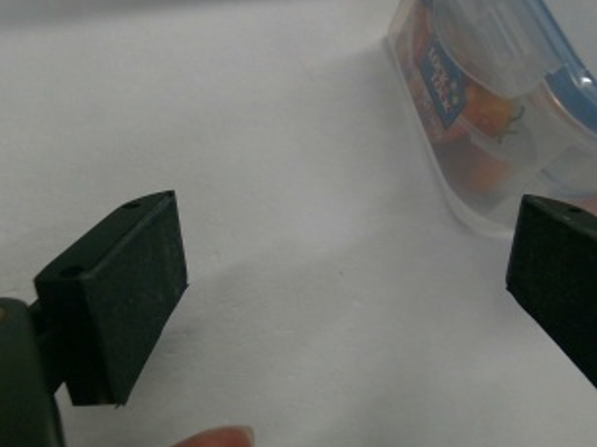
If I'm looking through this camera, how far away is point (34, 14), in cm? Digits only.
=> 15.6
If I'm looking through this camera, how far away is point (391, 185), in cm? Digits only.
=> 15.7
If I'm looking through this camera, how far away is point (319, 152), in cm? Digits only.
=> 15.6
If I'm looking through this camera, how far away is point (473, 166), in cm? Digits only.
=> 14.5
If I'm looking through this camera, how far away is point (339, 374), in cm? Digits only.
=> 11.8
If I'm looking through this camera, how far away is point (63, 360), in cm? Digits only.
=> 7.0
